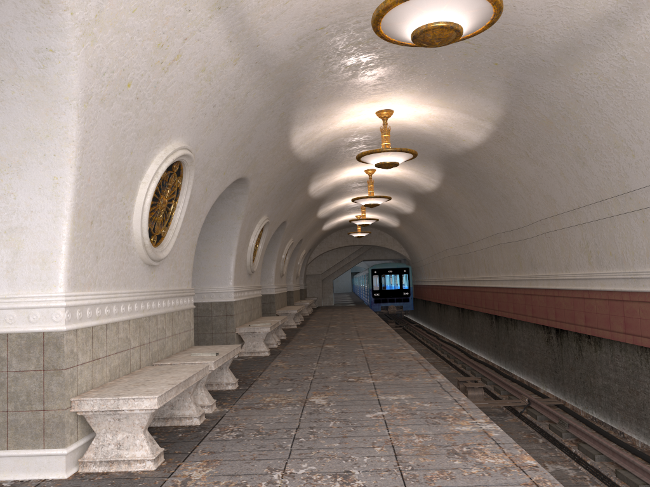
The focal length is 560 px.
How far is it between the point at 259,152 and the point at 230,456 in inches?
196

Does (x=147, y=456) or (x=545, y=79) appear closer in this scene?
(x=147, y=456)

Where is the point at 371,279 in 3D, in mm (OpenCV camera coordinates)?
(2305, 1796, 28193)

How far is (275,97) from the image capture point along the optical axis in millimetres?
6843

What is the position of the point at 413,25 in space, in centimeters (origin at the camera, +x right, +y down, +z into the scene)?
(67, -166, 427)

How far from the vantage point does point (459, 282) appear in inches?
695

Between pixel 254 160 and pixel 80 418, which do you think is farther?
pixel 254 160

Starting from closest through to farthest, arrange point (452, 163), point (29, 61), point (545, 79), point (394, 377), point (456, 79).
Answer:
point (29, 61) → point (545, 79) → point (394, 377) → point (456, 79) → point (452, 163)

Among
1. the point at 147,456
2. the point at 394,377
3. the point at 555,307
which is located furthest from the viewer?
the point at 555,307

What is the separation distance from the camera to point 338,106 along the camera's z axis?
8.52 meters

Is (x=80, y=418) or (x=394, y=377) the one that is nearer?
(x=80, y=418)

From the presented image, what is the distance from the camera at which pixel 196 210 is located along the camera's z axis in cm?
684

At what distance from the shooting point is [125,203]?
4.73 meters

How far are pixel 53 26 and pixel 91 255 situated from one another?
5.62ft

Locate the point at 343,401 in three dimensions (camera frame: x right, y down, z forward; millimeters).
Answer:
(187, 1634, 5831)

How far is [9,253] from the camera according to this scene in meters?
3.87

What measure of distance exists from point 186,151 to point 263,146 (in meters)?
2.78

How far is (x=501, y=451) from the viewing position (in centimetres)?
396

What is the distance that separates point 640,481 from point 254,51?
5.85m

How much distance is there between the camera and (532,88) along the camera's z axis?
22.8 feet

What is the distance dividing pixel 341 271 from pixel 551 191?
874 inches

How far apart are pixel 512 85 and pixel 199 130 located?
4.02 metres

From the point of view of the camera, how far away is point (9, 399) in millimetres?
3797
